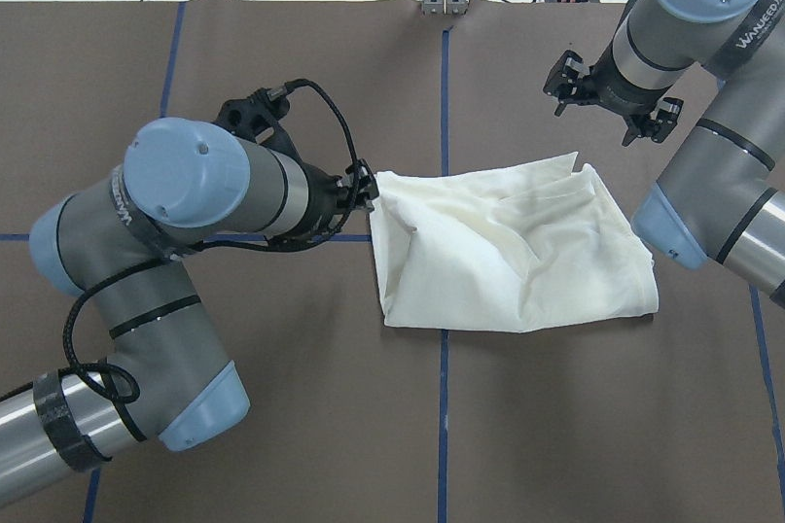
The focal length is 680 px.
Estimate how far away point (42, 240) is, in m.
0.532
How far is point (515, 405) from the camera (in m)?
0.821
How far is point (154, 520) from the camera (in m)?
0.767
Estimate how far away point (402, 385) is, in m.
0.828
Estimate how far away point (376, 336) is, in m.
0.851
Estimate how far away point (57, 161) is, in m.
0.935
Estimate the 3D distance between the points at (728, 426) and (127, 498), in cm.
70.7
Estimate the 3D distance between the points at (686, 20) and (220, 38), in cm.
73.8
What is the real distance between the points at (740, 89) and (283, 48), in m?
0.712
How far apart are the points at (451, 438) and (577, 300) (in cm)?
22.6
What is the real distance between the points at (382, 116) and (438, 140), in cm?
9.1
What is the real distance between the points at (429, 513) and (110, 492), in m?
0.368
